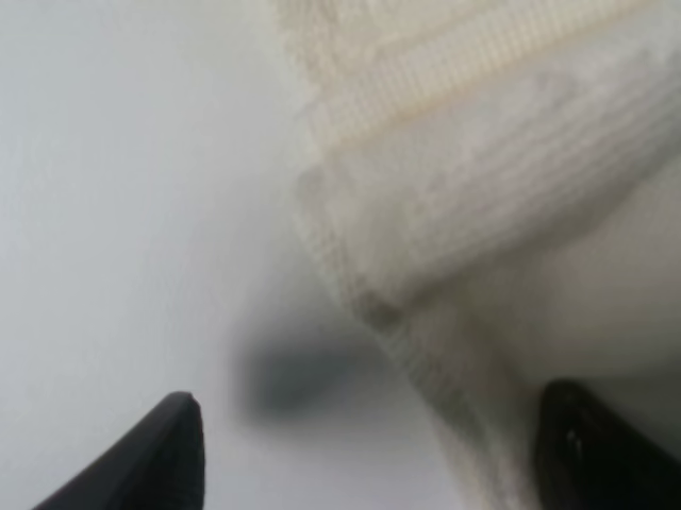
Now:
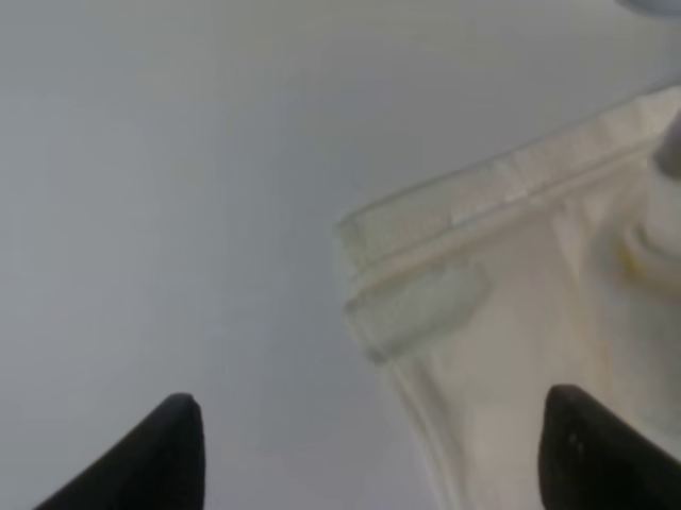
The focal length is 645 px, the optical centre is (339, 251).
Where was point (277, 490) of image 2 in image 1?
out of view
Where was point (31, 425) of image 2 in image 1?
out of view
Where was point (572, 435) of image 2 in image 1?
on the gripper
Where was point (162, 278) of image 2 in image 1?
out of view
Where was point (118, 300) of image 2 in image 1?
out of view
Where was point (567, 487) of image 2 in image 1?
on the gripper
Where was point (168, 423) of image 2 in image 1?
on the gripper
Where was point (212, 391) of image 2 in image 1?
out of view
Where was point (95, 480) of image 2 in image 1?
on the gripper
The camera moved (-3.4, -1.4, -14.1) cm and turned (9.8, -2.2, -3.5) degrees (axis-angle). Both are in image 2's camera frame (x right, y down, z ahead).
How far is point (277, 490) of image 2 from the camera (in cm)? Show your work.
Same point in image 1: out of view, so can't triangulate
Depth ≈ 27.1 cm
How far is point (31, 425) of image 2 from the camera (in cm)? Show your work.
Same point in image 1: out of view, so can't triangulate
Depth ≈ 28.7 cm
